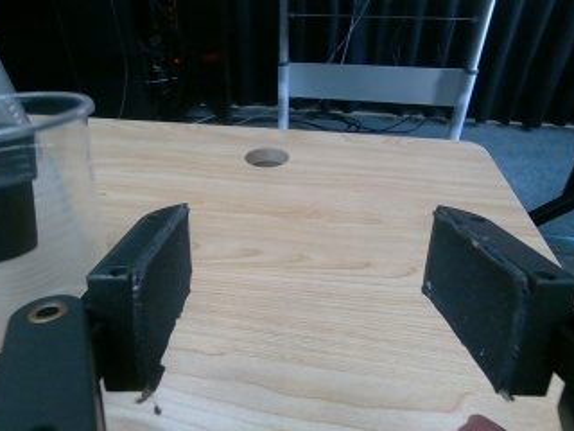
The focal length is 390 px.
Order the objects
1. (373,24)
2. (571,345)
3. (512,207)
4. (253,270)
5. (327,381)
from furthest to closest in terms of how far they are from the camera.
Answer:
(373,24) > (512,207) > (253,270) > (327,381) > (571,345)

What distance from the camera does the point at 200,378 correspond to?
0.214 meters

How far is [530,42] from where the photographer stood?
5.991ft

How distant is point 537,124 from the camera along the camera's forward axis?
200.9 cm

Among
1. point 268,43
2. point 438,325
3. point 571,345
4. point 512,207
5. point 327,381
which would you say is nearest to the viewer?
point 571,345

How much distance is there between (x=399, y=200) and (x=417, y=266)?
0.093m

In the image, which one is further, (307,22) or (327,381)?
(307,22)

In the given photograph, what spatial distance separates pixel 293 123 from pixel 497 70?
102.1cm

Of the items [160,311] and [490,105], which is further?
[490,105]

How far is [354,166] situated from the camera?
426 millimetres

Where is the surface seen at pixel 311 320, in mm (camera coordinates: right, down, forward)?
(15, 67, 250)

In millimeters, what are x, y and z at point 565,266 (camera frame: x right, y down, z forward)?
(825, 151, 1182)

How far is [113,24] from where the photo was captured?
4.486 ft

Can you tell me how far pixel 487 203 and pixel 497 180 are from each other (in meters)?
0.054

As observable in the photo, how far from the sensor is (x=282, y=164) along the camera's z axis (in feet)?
1.403

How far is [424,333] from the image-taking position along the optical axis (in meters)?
0.244

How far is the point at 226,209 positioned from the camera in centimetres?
35.3

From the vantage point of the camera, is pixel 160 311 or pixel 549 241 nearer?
pixel 160 311

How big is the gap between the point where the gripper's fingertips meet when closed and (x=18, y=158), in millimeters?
129

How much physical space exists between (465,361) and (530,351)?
0.600 ft

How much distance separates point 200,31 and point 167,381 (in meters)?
1.900

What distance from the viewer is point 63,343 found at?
6.0 centimetres

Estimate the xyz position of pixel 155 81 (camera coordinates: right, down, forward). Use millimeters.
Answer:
(-611, -619, 1771)

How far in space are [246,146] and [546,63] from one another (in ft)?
6.523

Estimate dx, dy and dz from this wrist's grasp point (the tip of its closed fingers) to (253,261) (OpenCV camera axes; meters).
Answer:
(-0.029, 0.026, 0.184)

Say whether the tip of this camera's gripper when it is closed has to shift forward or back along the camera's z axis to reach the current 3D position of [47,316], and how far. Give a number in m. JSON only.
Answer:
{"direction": "back", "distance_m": 0.045}

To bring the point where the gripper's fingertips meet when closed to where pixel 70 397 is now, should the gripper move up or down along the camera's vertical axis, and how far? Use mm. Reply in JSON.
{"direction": "down", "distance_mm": 16}
